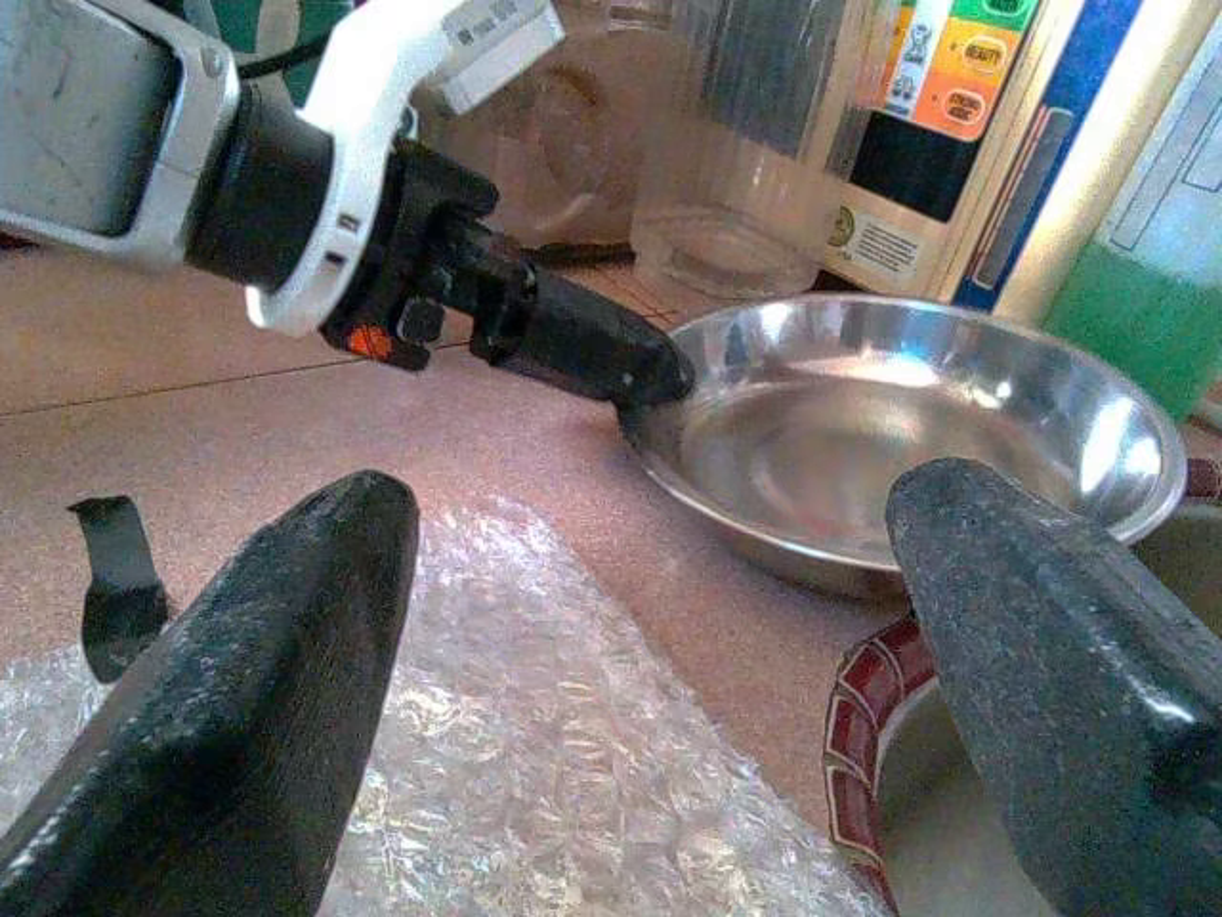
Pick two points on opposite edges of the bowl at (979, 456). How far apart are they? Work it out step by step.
Physical size: about 15.4 cm
Opposite edges: (629, 427), (1185, 474)
Size in the image = sqrt((1185 - 629)^2 + (474 - 427)^2) = 558 px
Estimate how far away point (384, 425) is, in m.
0.257
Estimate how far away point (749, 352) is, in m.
0.313
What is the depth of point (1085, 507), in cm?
23.4
